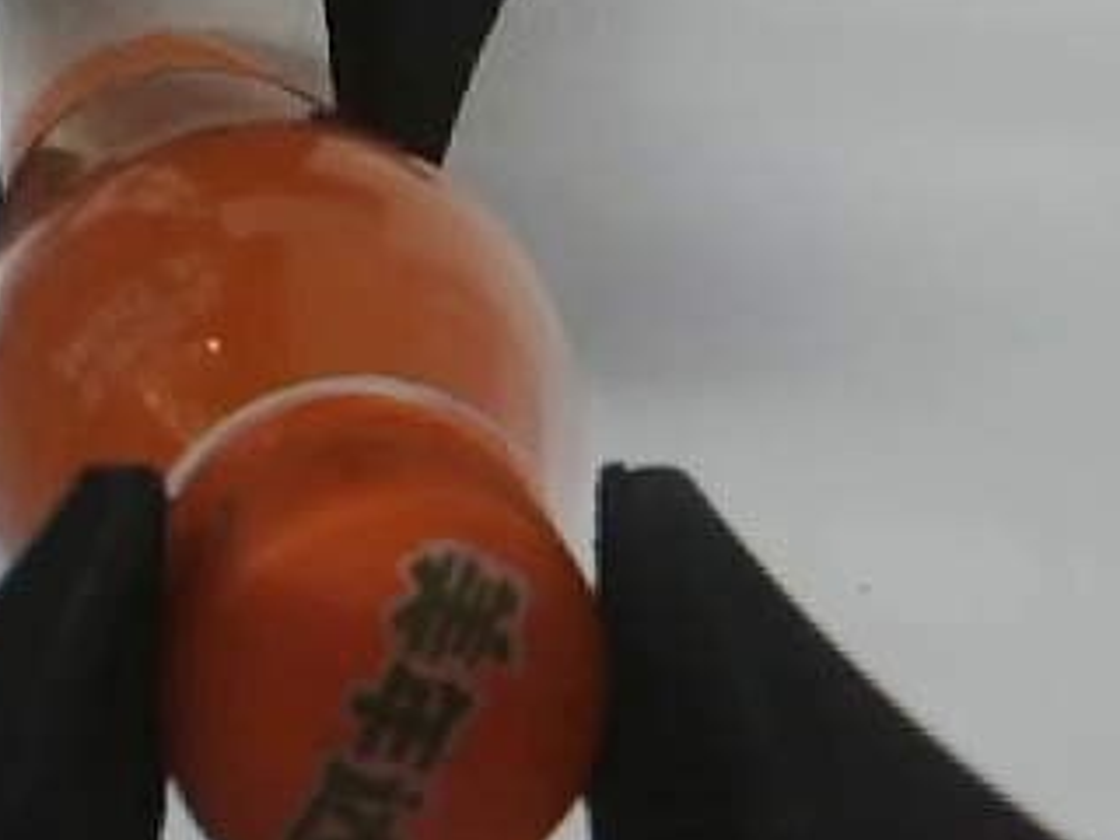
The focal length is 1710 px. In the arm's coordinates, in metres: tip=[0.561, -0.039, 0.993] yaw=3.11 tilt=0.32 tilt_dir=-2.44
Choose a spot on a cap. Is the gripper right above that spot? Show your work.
Cap: at (386, 698)
Going straight down, the gripper lands at: (388, 612)
Gap right in the image ~ -0.004 m
Gap up in the image ~ 0.002 m
Image right, in the arm's axes = (cos(yaw), sin(yaw)) = (cos(3.11), sin(3.11)) = (-1.000, 0.032)
Image up, in the arm's axes = (-sin(yaw), cos(yaw)) = (-0.032, -1.000)
Move = gap right * image right + gap up * image up = -0.004 * (-1.000, 0.032) + 0.002 * (-0.032, -1.000) = (0.004, -0.002) m
New position = tip + move = (0.561, -0.039) + (0.004, -0.002) = (0.565, -0.041) m
Distance to move = sqrt(0.004**2 + (-0.002)**2) = 0.004 m
Lined up (within 0.02 m)? 0.004 < 0.02, so yes
